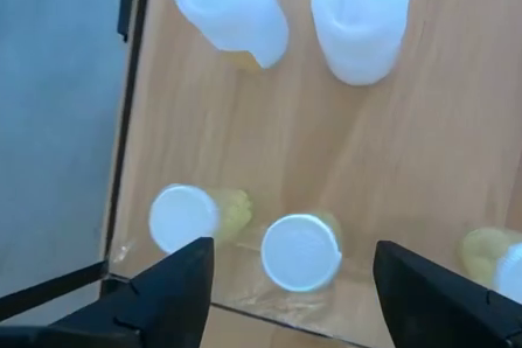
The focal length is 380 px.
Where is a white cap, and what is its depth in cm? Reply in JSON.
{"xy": [300, 253], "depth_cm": 13.0}
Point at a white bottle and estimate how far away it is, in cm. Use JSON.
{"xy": [360, 5], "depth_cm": 12.1}
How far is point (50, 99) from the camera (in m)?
1.288
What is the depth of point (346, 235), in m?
0.184
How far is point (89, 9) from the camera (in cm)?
123.5
